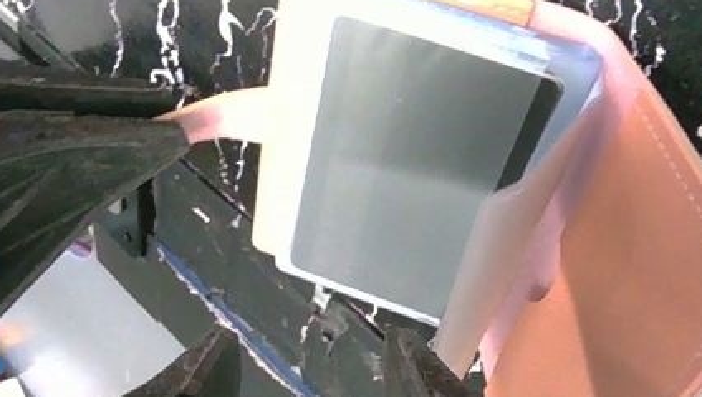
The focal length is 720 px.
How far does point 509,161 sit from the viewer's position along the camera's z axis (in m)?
0.177

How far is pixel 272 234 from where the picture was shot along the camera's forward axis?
0.214 meters

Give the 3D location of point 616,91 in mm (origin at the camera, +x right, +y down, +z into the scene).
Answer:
(57, -23, 157)

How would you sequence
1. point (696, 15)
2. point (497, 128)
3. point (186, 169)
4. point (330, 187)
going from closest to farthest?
point (696, 15)
point (497, 128)
point (330, 187)
point (186, 169)

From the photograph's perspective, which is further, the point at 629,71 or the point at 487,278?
the point at 487,278

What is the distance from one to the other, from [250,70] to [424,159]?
10.1cm

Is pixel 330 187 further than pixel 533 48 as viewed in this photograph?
Yes

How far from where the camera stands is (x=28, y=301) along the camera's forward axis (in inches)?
23.24

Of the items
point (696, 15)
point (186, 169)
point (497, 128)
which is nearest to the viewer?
point (696, 15)

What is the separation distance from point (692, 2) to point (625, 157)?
35mm

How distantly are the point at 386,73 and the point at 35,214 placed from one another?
9.2 centimetres

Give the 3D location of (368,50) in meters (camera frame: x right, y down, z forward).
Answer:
(0.004, -0.034, 0.170)

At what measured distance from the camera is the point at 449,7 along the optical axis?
6.40 inches

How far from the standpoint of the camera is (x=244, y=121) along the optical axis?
19.5 centimetres

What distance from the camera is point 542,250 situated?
0.572ft

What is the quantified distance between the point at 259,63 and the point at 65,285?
1.063 feet

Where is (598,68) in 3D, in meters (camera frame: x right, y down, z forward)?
(0.054, -0.028, 0.161)

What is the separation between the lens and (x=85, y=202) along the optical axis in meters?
0.185

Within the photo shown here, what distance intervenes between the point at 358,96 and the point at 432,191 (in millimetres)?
32

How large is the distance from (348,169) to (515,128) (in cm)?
4.5

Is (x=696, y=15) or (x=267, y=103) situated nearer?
(x=696, y=15)

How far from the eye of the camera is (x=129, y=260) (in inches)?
15.88

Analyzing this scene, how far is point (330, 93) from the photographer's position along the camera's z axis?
18.0 cm
